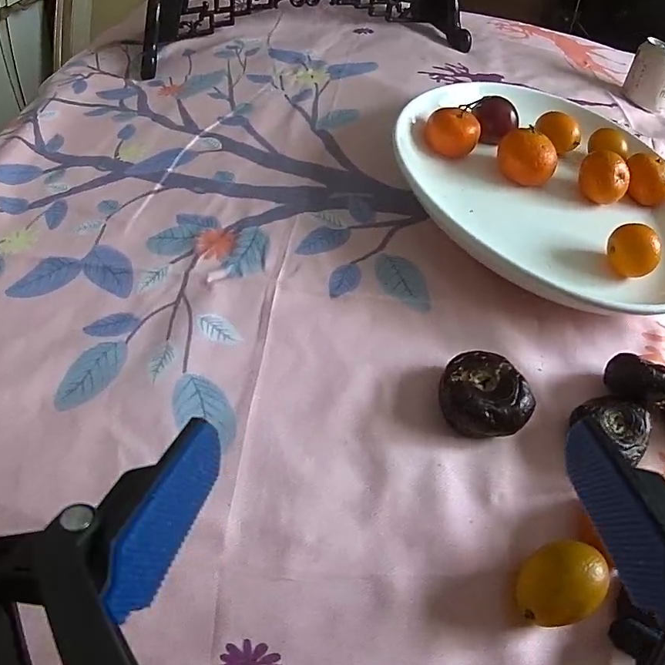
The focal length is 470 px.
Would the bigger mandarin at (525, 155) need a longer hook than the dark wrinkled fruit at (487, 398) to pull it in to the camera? yes
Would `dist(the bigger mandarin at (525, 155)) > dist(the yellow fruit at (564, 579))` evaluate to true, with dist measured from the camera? yes
